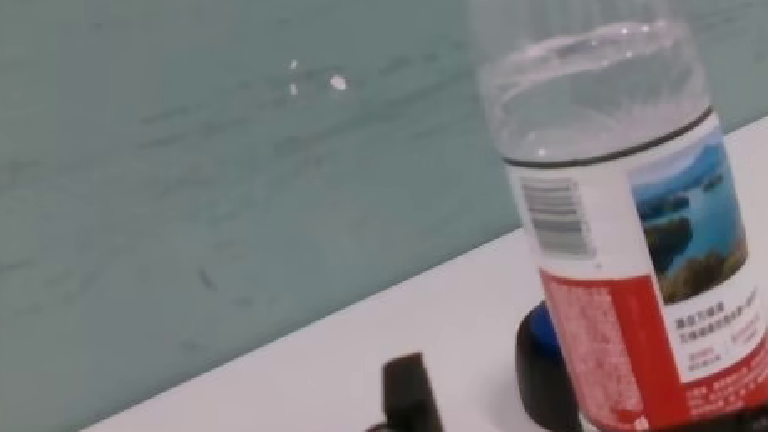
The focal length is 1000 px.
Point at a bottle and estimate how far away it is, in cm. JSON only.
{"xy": [606, 134], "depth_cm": 27.7}
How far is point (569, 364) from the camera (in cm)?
31.9
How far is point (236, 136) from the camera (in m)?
0.549
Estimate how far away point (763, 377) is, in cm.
30.1
